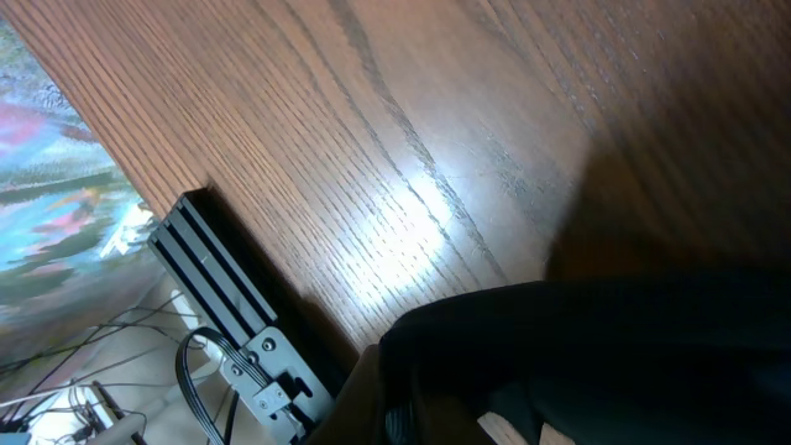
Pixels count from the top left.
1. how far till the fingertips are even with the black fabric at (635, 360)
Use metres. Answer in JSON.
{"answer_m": 0.064}
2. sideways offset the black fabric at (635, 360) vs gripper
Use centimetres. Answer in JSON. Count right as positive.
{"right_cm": 10.8}
